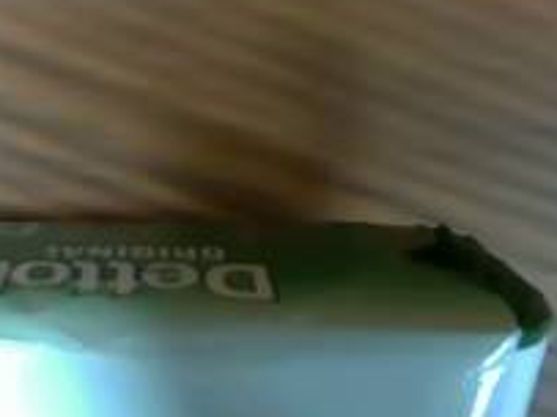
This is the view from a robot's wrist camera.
- In this image, is point [443, 300] over 30 millimeters away from the camera?
= yes
- How far back from the lens is point [404, 215] (mm)? Just the number.
= 97
- Camera-to-point [146, 23] range (mm)? Just the number.
= 87
- I'd like the distance from the camera to point [404, 179]. Give it in mm. Just the number.
= 96
- Find the distance between point [470, 330] and the camera. Give it in mm. Just the number.
= 62
- Report the depth value at point [17, 100]. Give it in mm. Just the number.
= 87
- What's the depth of point [149, 163] in this frame (mm)? Just the number.
= 91
